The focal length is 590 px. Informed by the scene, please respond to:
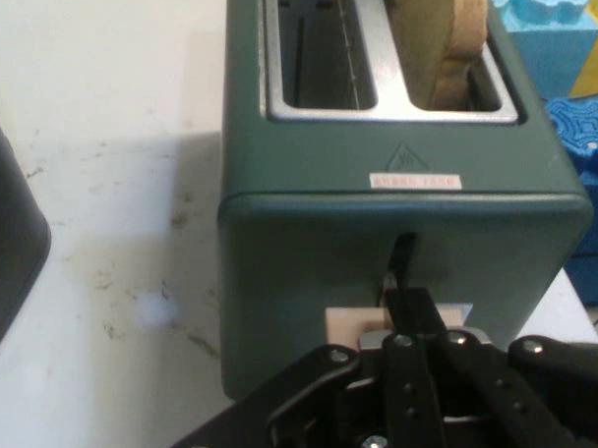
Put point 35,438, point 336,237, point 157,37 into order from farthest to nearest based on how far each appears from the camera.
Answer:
point 157,37 → point 35,438 → point 336,237

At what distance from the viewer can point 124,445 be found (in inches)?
11.79

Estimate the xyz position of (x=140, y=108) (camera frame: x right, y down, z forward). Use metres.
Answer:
(-0.124, -0.090, 0.466)

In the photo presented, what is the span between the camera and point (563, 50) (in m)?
1.129

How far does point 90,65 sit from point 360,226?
0.381 m

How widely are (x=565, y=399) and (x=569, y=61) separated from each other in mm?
1174

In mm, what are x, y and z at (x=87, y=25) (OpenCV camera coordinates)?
(-187, -176, 531)

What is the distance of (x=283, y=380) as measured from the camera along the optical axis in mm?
127

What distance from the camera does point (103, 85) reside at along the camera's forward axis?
0.480 metres

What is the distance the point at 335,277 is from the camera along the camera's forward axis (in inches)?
8.52

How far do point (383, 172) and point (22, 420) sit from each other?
0.230 m

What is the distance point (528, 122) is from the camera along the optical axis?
22.4cm

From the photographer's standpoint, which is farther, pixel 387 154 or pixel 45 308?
pixel 45 308

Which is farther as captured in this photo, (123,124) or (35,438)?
(123,124)

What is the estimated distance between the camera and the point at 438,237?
0.203 m

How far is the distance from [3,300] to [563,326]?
1.052ft

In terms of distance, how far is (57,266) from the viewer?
0.366m

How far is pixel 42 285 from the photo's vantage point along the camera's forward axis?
1.168 feet

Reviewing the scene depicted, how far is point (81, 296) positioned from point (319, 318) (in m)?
0.178

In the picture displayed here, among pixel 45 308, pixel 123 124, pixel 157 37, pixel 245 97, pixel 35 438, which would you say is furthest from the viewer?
pixel 157 37

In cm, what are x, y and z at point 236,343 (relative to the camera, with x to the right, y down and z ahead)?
(-2.7, 5.1, 25.5)

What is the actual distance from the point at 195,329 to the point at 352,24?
189 mm

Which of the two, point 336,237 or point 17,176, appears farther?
point 17,176
